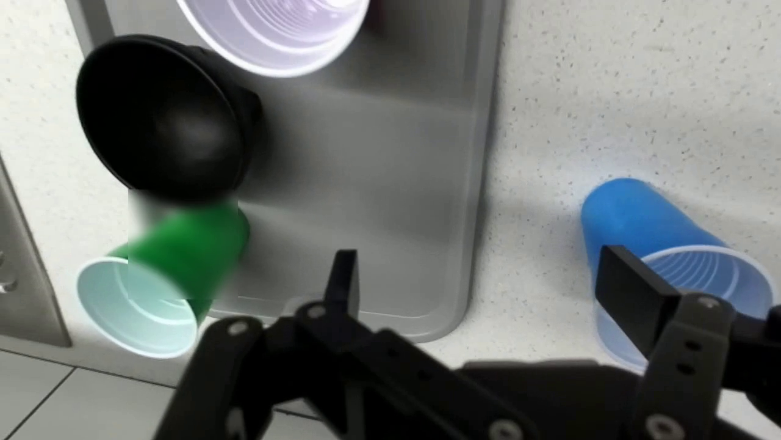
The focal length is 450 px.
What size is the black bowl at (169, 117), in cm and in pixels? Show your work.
Actual size ≈ 12.3 cm
Edges: (76, 89), (252, 148)
Size in the image = √((252 - 76)² + (148 - 89)²) = 186 px
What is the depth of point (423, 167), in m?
0.353
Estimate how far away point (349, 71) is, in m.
0.324
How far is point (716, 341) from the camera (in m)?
0.091
